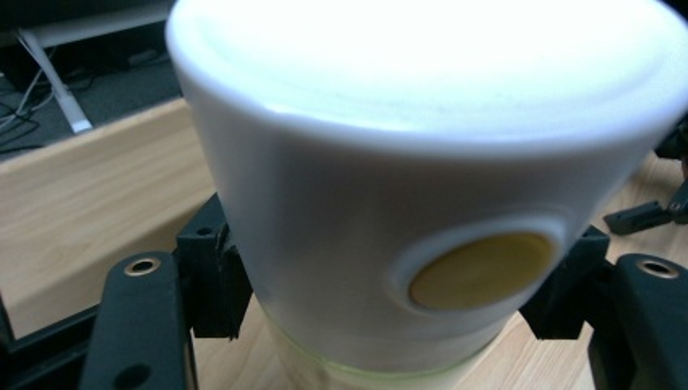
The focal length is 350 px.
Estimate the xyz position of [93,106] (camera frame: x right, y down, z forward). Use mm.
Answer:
(-1098, -389, 1527)

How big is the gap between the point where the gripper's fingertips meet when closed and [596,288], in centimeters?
6.0

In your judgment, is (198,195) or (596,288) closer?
(596,288)

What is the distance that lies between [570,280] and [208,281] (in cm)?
8.0

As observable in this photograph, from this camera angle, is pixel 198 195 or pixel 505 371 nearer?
pixel 505 371

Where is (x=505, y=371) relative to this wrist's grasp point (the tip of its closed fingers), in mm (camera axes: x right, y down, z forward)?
(79, 95, 81)

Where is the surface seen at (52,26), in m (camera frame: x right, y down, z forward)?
(-1.180, -0.682, 1.416)

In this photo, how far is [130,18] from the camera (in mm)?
1575

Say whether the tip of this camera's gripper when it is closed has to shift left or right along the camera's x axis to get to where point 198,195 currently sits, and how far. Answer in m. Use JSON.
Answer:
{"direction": "left", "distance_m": 0.129}

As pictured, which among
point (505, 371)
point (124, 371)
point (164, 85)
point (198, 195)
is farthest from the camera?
point (164, 85)

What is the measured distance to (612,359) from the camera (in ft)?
0.223

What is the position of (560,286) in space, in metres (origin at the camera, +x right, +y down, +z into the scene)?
(0.048, 0.020, 0.078)

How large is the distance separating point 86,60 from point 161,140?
1.851 m

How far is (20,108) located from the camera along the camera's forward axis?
1.501m

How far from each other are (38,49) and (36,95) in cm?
27.4

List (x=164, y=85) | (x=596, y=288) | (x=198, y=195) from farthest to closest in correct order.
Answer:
(x=164, y=85) > (x=198, y=195) > (x=596, y=288)

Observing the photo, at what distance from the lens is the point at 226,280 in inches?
3.13

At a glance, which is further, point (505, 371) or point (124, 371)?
point (505, 371)

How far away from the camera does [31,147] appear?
1.307m

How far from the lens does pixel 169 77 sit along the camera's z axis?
1747 mm

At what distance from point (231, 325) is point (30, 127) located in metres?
1.836

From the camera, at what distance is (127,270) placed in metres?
0.070

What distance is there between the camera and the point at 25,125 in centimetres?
141.0

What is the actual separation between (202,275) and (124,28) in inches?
76.51

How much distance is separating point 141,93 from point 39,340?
1862 mm

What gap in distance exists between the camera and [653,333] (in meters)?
0.055

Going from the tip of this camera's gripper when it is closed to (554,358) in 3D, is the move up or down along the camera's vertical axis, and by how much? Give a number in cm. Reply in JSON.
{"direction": "down", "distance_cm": 9.0}
